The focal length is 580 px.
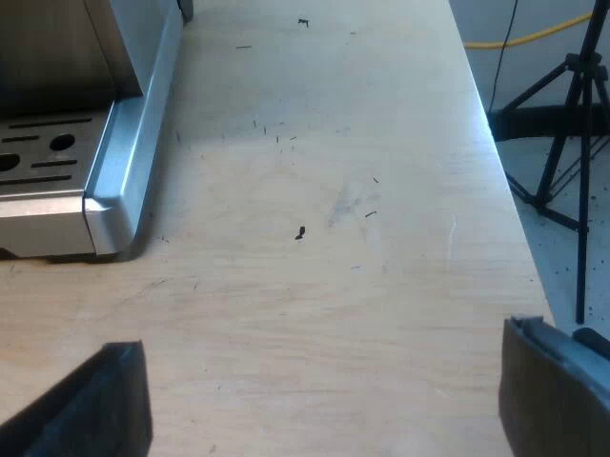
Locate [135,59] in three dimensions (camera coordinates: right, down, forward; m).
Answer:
(-0.141, -0.142, 0.464)

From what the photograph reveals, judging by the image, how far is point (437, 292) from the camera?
1.294ft

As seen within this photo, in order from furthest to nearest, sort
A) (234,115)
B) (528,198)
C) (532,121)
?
(532,121) > (528,198) > (234,115)

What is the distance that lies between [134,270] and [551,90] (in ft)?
4.140

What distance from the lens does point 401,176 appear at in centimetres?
46.8

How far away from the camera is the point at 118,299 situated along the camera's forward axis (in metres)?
0.411

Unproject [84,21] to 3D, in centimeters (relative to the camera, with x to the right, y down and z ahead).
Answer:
(-16.7, -15.9, 42.9)

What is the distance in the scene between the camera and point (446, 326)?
37.7 cm

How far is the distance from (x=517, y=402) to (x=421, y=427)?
0.250 metres

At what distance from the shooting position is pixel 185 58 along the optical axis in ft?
1.966

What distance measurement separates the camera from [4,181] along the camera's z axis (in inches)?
16.34

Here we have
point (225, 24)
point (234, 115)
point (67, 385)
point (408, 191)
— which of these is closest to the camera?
point (67, 385)

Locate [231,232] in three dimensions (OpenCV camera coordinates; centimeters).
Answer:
(-6.3, -0.5, 44.3)

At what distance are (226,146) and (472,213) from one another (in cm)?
21.7

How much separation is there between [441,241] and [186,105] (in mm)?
278

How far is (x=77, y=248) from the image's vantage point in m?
0.421

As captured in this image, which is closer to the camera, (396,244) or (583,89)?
(396,244)

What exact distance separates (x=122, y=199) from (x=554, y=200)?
1.204 meters

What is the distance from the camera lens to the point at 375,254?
419 mm

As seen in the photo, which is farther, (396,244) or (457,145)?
(457,145)

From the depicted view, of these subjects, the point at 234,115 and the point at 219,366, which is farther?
the point at 234,115

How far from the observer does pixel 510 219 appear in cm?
43.1

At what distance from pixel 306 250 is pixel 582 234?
0.971m
